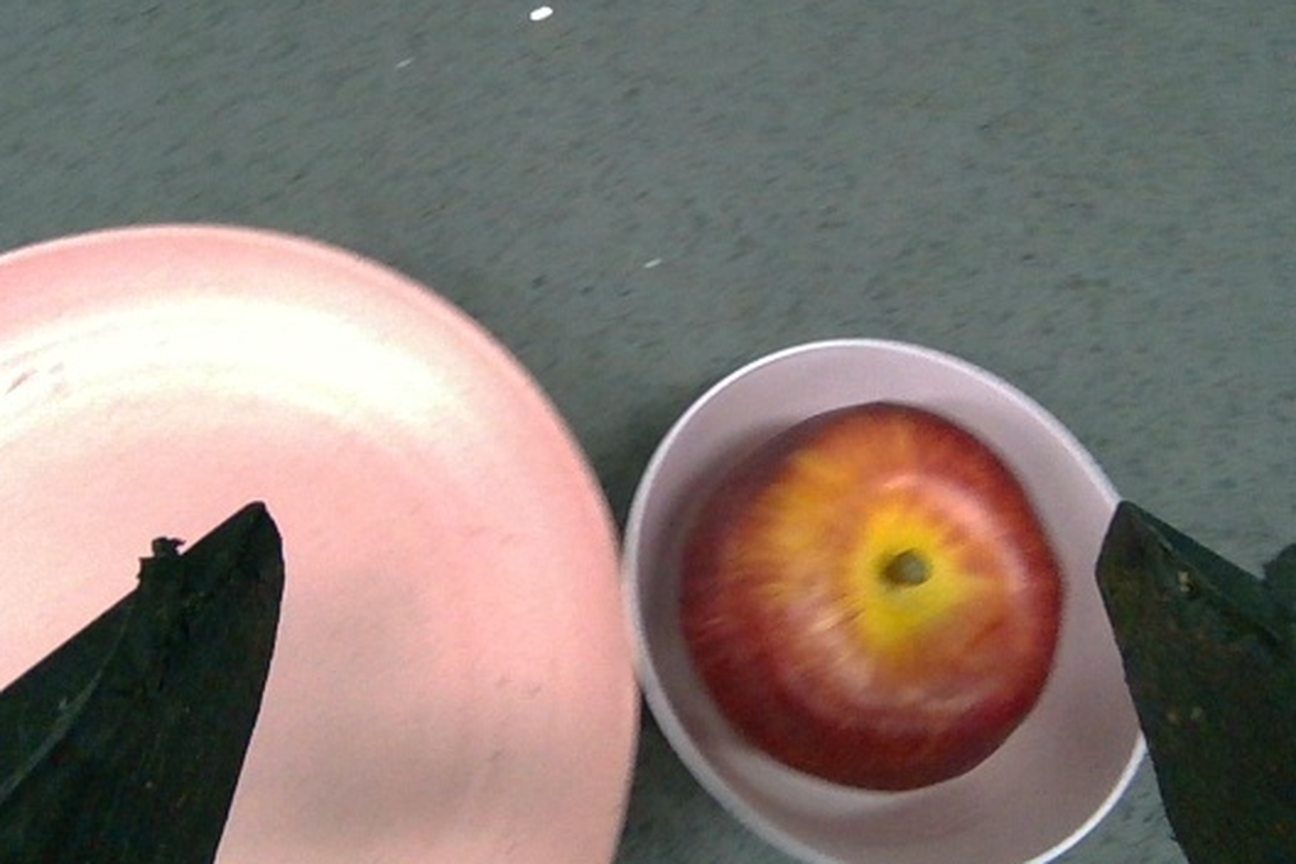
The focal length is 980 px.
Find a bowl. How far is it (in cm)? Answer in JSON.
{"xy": [987, 825], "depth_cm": 20.8}
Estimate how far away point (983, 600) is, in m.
0.192
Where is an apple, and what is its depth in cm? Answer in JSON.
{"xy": [872, 578], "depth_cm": 19.3}
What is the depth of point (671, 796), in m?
0.237
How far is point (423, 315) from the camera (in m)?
0.253
